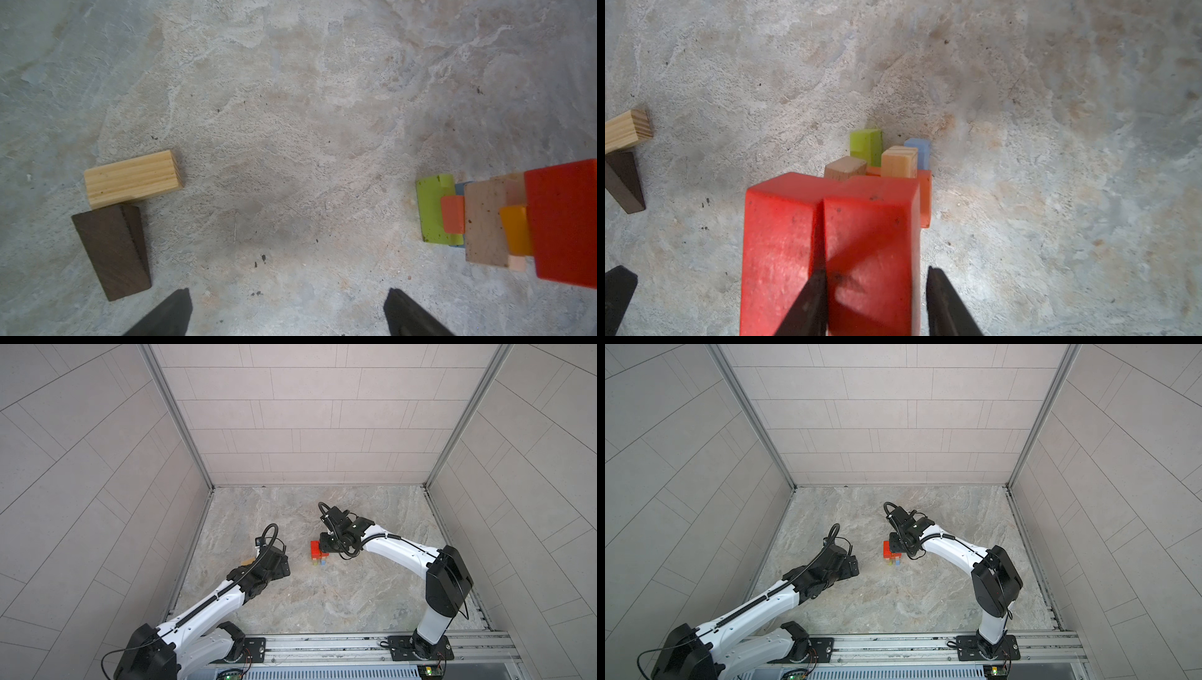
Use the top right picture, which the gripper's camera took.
Operator: How far do the arm's fingertips sit from the dark brown block at x=618, y=179? (in centimetres) Roughly is fine.
Robot: Approx. 32 cm.
Operator: Would the gripper still be short of the loose tan block at x=623, y=129 after advancing 40 cm in the direction it points?
Robot: No.
Operator: How far apart sideways are the gripper tips and the loose tan block at x=623, y=129, and in what direction? (in centimetres) Roughly is fine.
Robot: 25 cm left.
